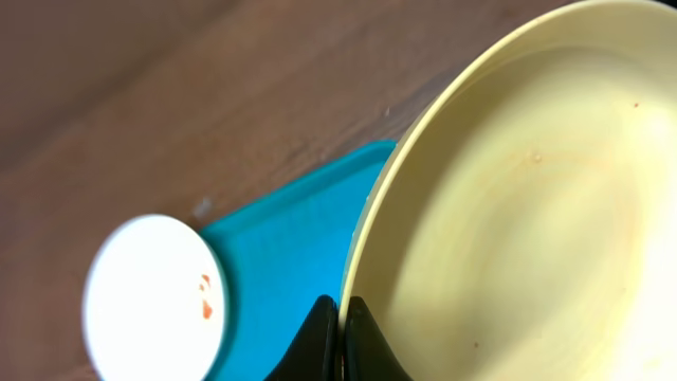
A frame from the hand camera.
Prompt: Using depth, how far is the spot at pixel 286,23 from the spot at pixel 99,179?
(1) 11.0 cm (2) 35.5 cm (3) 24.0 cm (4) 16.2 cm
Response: 2

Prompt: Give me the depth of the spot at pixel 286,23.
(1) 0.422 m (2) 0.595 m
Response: 1

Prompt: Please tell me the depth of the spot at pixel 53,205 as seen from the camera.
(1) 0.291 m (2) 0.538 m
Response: 2

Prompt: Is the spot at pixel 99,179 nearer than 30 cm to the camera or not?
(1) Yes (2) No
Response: 2

